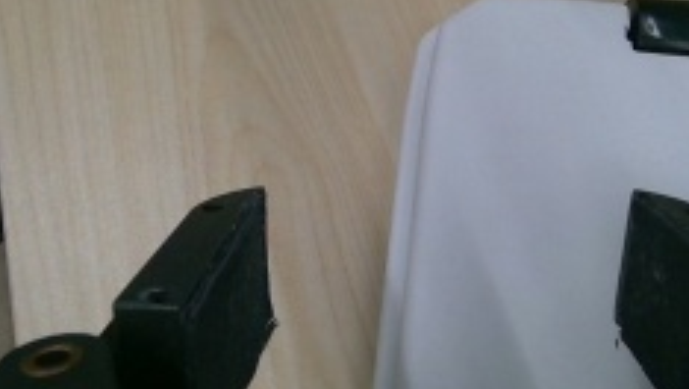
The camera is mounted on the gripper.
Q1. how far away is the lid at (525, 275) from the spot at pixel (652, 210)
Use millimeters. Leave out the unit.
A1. 52

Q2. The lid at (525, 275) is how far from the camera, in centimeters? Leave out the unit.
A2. 14.0

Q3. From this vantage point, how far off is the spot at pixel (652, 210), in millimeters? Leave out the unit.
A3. 90

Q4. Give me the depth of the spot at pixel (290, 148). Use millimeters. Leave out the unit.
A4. 187

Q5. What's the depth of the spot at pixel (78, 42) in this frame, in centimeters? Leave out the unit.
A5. 20.6

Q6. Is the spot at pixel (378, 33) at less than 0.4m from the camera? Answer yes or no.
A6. yes

